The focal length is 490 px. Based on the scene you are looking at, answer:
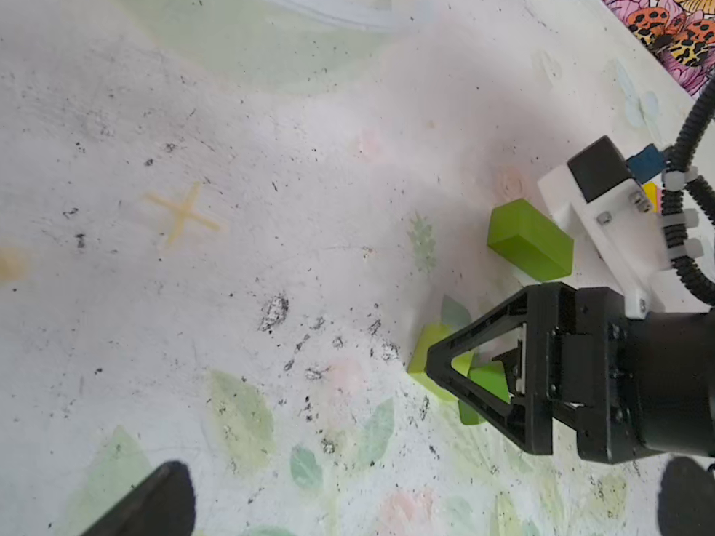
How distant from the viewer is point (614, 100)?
19.85 inches

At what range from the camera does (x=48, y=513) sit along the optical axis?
19.4 centimetres

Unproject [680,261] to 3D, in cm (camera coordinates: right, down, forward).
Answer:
(15.0, -0.3, 20.8)

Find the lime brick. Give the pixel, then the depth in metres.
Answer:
(528, 241), 0.320 metres

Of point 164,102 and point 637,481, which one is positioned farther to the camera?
point 637,481

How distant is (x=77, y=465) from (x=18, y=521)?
0.020 metres

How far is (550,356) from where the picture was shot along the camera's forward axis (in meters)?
0.202

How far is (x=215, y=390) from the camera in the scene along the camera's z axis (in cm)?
22.9

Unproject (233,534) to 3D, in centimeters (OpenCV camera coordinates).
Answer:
(-4.8, 10.0, 22.3)

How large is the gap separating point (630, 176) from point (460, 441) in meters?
0.170

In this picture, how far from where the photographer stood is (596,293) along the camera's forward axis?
0.197 meters

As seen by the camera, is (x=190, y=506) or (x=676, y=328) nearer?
(x=190, y=506)

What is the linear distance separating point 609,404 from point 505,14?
354 millimetres

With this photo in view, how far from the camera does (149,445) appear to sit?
21.3 cm

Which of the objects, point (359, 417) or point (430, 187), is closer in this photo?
point (359, 417)

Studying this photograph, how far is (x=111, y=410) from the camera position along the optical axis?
0.208 metres

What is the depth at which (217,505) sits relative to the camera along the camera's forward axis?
222 millimetres

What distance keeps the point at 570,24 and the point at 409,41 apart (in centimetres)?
26.2
